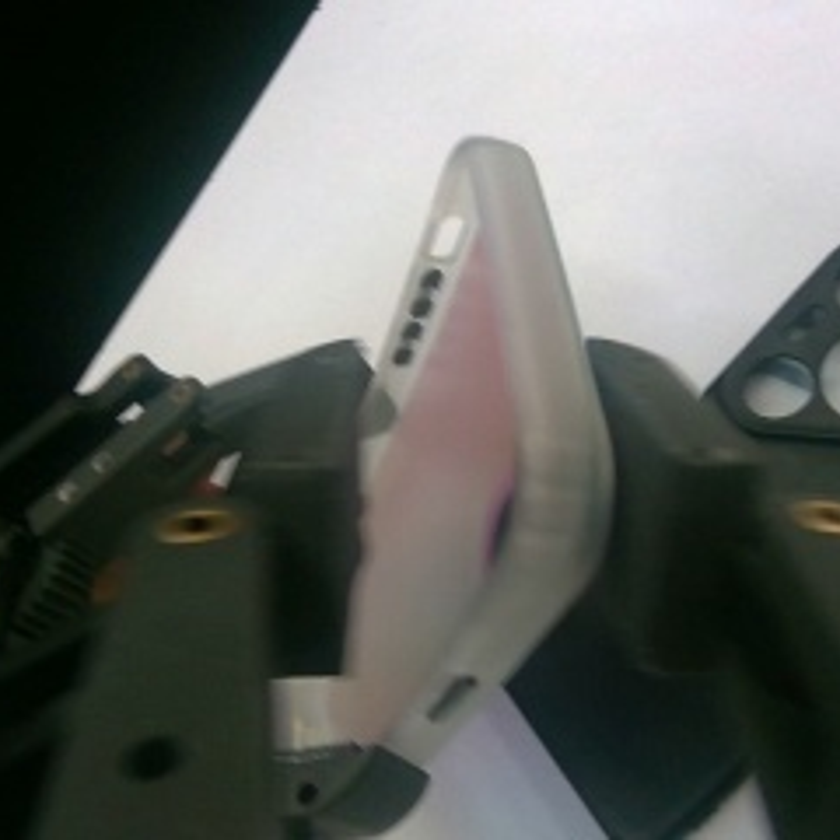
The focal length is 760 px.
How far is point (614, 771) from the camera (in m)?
0.192
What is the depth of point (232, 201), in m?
0.456
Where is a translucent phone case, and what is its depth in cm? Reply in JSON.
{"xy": [484, 470], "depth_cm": 9.7}
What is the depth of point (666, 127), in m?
0.271
